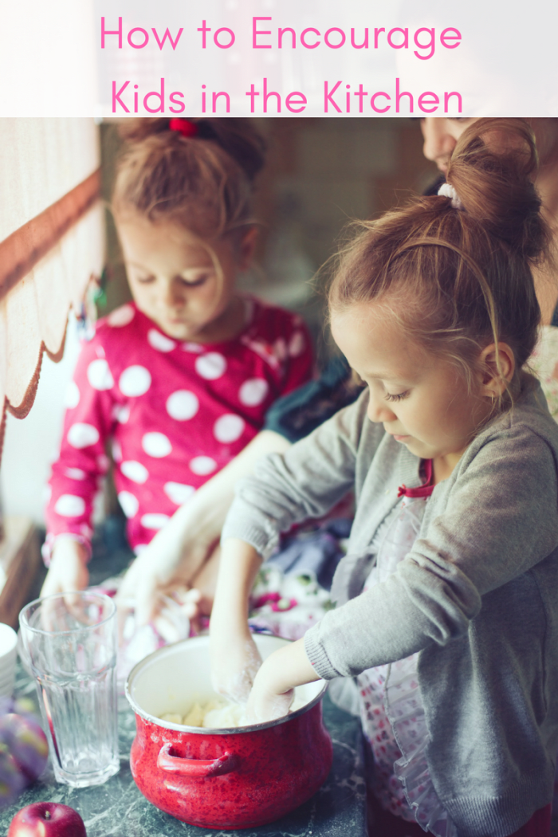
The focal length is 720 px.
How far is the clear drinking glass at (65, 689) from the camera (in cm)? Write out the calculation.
Edge pixels: (66, 592), (74, 787)
True size ≈ 23.2 cm
Size in pixels = √((74 - 66)² + (787 - 592)²) = 195 px
Distance from the camera = focal length · true size / size in pixels = 720 · 23.2 / 195 = 85.7 cm
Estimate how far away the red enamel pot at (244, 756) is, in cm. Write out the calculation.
Edge pixels: (130, 750), (332, 750)
True size ≈ 21.1 cm
Size in pixels = 332 - 130 = 202 px
Distance from the camera = focal length · true size / size in pixels = 720 · 21.1 / 202 = 75.2 cm
